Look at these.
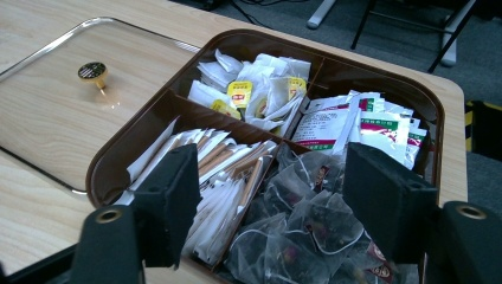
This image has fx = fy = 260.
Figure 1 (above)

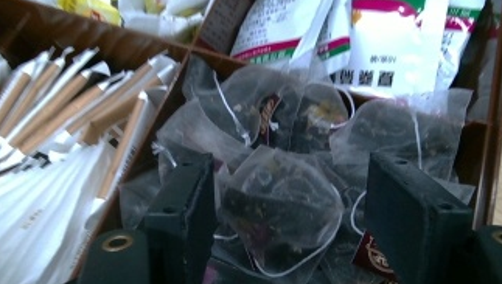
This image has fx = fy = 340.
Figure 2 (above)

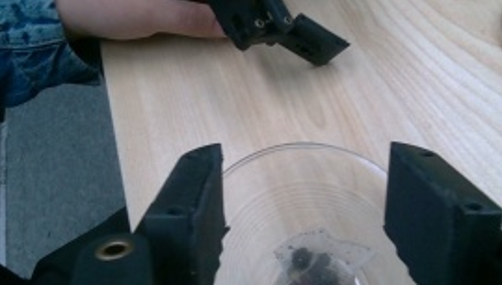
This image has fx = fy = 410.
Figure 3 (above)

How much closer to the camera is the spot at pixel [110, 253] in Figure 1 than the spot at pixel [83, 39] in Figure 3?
10.0 in
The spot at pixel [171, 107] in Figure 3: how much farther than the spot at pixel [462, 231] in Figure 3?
8.1 in
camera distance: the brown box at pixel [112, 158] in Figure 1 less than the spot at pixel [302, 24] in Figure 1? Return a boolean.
true
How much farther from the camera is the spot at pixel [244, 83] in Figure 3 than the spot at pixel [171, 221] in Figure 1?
8.0 in
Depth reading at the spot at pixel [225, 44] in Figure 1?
12.1 in
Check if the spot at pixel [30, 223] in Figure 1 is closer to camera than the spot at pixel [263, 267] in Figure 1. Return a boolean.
false
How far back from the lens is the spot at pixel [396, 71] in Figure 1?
14.6 in
